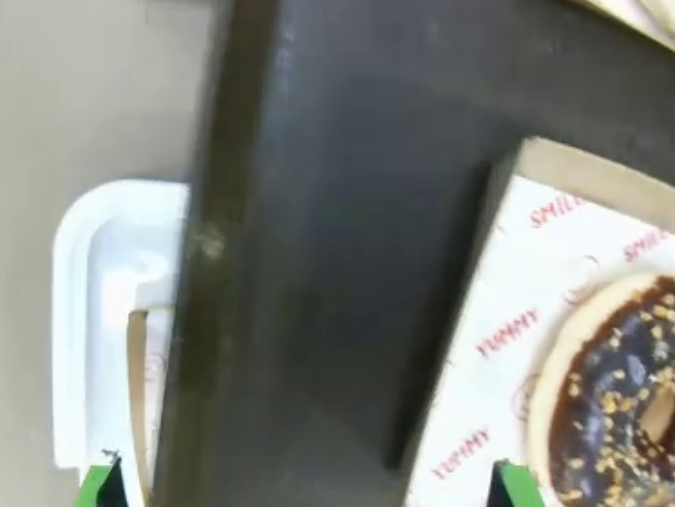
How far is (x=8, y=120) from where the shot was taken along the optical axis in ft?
1.140

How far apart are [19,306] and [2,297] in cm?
1.2

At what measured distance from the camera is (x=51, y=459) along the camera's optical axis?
0.392 metres

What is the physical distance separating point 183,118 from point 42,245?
0.114 m

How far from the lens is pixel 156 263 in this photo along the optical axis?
1.216ft

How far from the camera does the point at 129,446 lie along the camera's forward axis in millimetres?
392

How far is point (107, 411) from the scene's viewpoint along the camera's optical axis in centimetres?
38.3

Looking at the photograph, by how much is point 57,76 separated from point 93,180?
0.066m

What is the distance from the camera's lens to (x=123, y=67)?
35.7cm

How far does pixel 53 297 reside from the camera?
0.374 meters

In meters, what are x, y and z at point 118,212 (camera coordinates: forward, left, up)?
(0.348, 0.120, 0.023)

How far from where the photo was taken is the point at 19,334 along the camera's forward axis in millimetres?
373

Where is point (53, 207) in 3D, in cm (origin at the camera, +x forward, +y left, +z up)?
(36.4, 16.8, 2.9)

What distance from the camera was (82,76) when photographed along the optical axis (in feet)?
1.157

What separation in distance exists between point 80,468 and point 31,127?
0.211 meters

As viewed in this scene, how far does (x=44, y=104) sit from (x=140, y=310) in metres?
0.135

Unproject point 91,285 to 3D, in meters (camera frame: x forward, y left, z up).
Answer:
(0.362, 0.142, -0.017)
